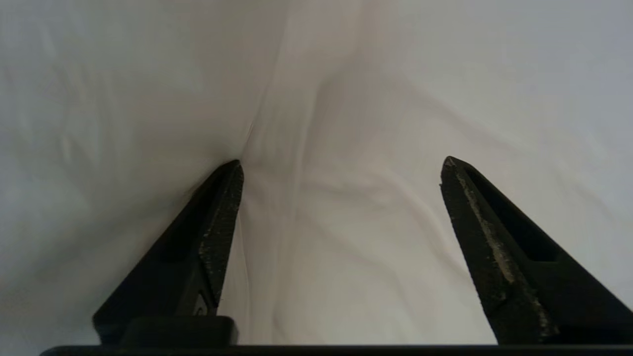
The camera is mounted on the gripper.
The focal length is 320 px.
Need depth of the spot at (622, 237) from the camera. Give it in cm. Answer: 19.7 cm.
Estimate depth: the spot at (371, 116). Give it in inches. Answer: 7.3 in.
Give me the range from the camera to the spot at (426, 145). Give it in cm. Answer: 19.3 cm.
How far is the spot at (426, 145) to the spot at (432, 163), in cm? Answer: 1.2 cm.
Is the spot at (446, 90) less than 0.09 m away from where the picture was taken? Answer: Nope.
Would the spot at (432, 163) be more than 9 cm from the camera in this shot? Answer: Yep.
